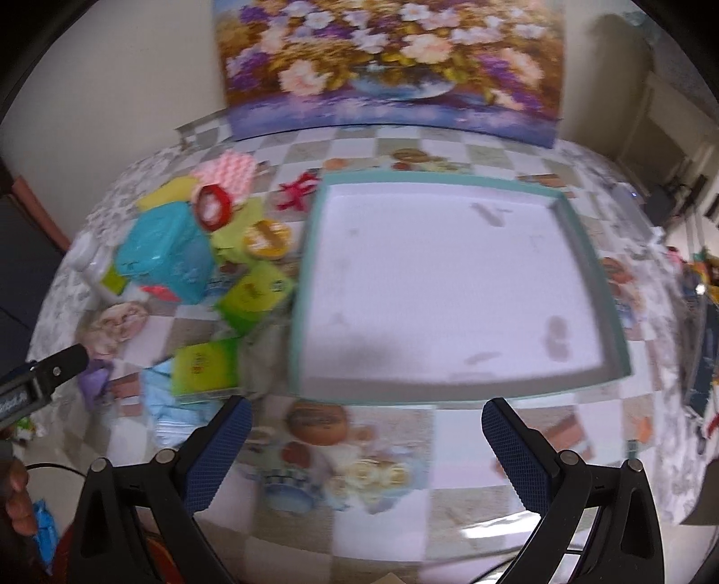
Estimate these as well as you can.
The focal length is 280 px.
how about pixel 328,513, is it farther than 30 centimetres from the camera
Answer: nope
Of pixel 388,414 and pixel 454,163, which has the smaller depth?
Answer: pixel 388,414
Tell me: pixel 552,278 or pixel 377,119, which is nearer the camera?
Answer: pixel 552,278
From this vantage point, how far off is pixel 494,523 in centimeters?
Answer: 15 centimetres
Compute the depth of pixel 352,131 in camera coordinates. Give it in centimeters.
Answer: 37 centimetres
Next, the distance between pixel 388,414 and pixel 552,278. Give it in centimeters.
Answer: 21 centimetres
